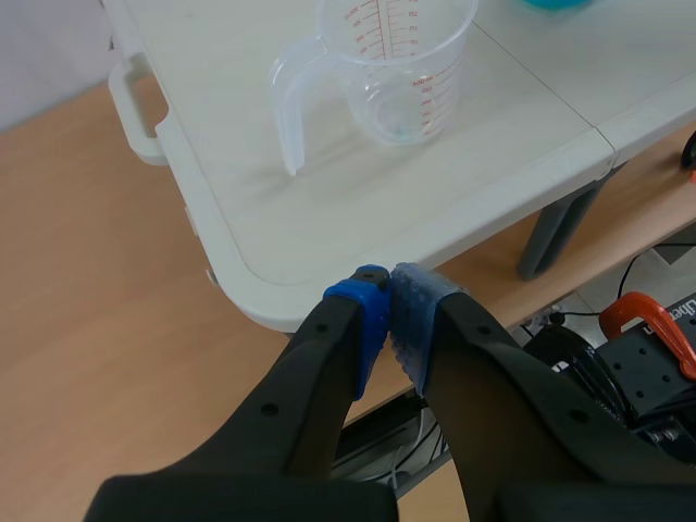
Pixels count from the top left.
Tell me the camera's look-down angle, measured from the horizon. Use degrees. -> 63°
